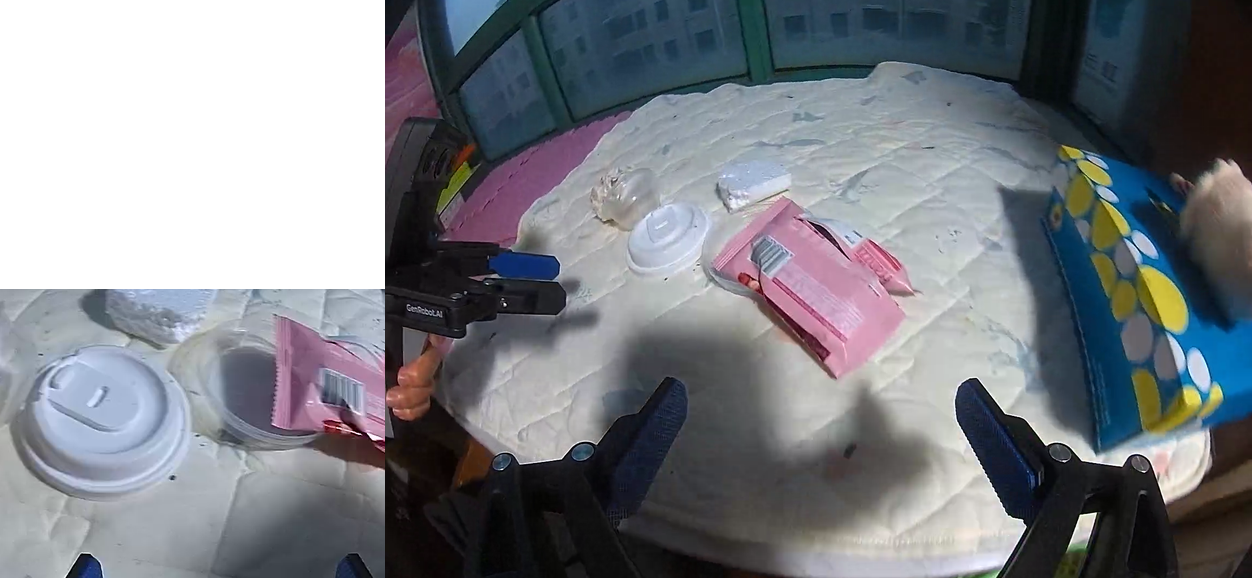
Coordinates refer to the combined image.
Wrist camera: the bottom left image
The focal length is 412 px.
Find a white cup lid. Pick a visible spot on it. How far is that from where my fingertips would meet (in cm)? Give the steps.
Where the fingertips would meet: pixel (214, 562), depth ≈ 13.1 cm
White cup lid: pixel (104, 422), depth ≈ 19.7 cm
Ahead = object depth − fingertip depth = 19.7 − 13.1 = 6.6 cm
Right of the fingertips ≈ -5.4 cm
Down from the fingertips ≈ -5.1 cm
Distance = √(ahead² + right² + down²) = √(6.6² + (-5.4)² + (-5.1)²) = 9.9 cm
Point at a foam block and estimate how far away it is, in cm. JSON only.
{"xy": [164, 301], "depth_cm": 23.8}
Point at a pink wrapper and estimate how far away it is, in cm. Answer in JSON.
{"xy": [351, 402], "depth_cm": 22.5}
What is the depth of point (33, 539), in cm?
17.6
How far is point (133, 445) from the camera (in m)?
0.197
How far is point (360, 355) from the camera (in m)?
0.248
